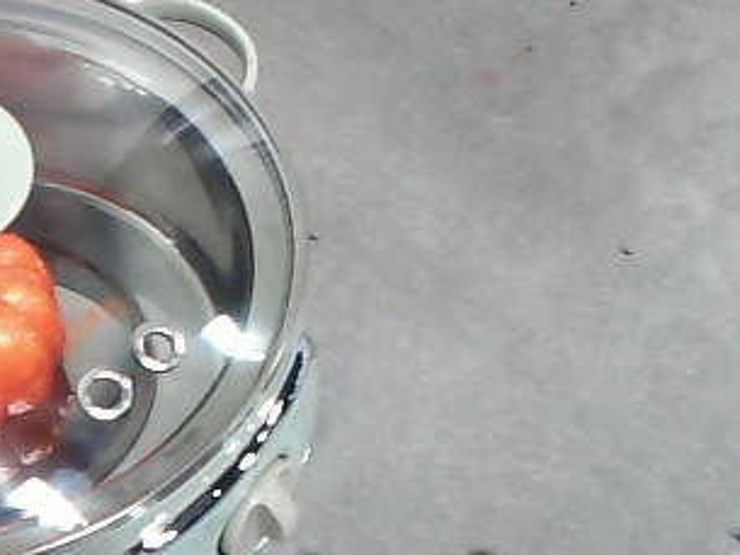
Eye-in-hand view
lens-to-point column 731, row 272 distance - 578 millimeters.
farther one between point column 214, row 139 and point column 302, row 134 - Point column 302, row 134.
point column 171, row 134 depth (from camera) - 435 millimeters.
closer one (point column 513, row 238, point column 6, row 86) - Point column 6, row 86.
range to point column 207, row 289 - 460 millimeters.
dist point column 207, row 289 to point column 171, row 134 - 66 millimeters.
